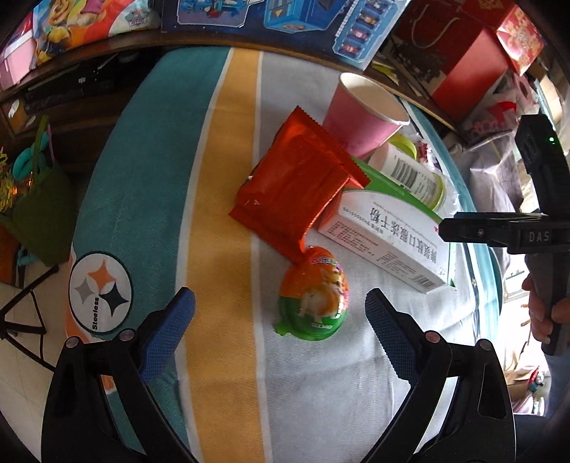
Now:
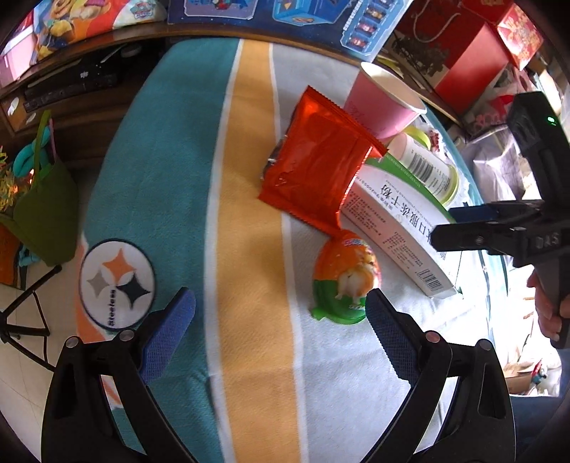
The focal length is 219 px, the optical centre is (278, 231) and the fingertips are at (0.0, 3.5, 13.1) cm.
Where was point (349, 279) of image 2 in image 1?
[312, 298]
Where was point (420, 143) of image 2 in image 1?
[407, 152]
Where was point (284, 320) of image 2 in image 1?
[247, 333]
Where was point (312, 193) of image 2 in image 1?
[281, 218]
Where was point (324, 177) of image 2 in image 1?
[292, 204]
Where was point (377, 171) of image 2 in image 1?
[361, 193]
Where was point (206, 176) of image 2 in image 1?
[182, 193]
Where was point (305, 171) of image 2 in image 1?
[277, 195]
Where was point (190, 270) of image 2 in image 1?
[163, 282]
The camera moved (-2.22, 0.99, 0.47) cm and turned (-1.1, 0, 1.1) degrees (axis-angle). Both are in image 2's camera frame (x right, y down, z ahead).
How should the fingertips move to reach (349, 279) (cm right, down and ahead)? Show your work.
In image 1: (312, 298)
Lens distortion: small
Without the rotation = (312, 298) rotated by (1.1, 0, -1.1) degrees = (313, 293)
Disparity in x = 313 − 349 = -36 px
Pixels from centre = 313 − 278 = 35 px
Depth = (focal length × move right − pixels from centre × move ahead) / disparity = (219 × (-2.22) − 35 × 0.47) / (-36) = (-486.18 − 16.45) / (-36) = -502.63 / (-36) = 14.0 cm
Right of the camera ≈ 4.8 cm
Down from the camera ≈ 3.2 cm
From the fingertips = (right, down, depth) − fingertips = (4.8, 3.2, 14.0) − (0.0, 3.5, 13.1) = (4.8, -0.3, 0.9) cm
Between the fingers? maybe
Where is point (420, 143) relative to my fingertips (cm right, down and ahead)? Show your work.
In image 1: (407, 152)
Lens distortion: too large to triangulate
Depth ≈ 19.1 cm
Right of the camera ≈ 15.7 cm
Down from the camera ≈ -9.7 cm
From the fingertips = (right, down, depth) − fingertips = (15.7, -9.7, 19.1) − (0.0, 3.5, 13.1) = (15.7, -13.2, 6.0) cm
Between the fingers? no
